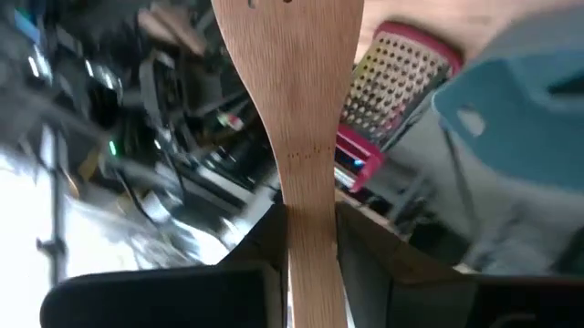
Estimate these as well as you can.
[INFO] sensor-to-wide blade at (287, 36) distance: 0.099 m.
[INFO] how much farther the point at (556, 118) is than the point at (286, 75): 0.290 m.
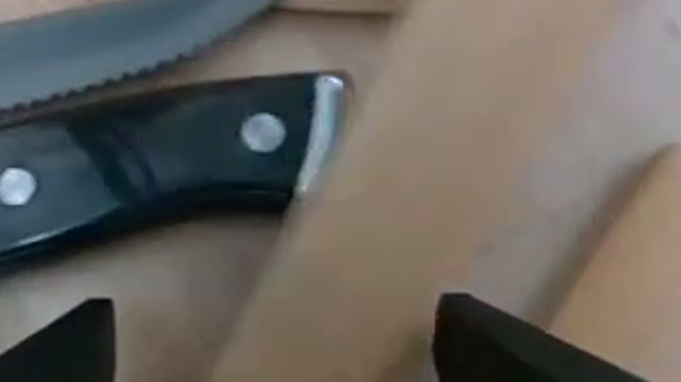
[INFO] sensor-to-pale wooden handle at (353, 242) distance: 0.110 m.
